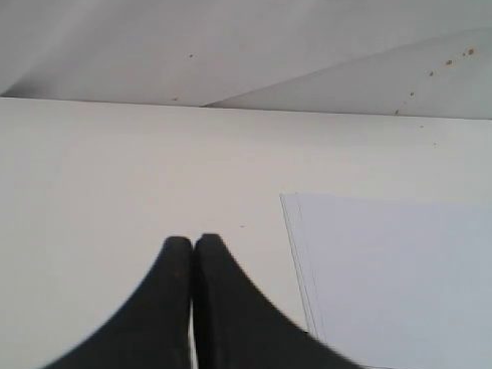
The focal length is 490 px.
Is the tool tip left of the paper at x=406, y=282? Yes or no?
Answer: Yes.
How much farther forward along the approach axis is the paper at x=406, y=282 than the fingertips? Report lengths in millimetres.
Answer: 242
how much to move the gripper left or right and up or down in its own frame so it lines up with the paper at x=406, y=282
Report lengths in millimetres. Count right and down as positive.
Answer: [174, 163]
